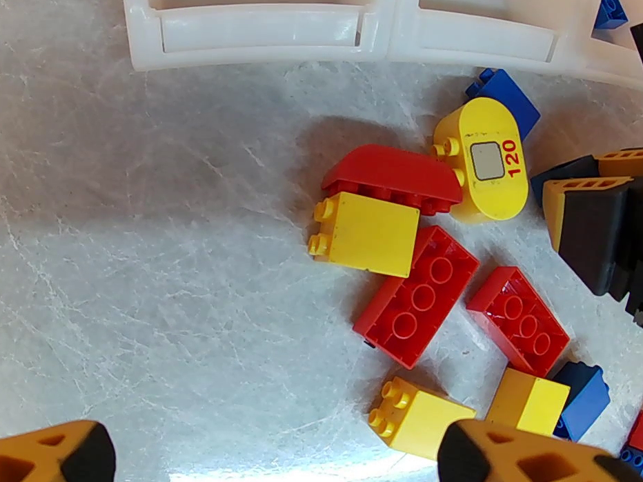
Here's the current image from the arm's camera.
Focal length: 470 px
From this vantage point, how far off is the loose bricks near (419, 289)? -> 212 mm
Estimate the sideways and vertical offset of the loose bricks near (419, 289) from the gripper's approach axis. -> Right by 84 mm, down by 48 mm
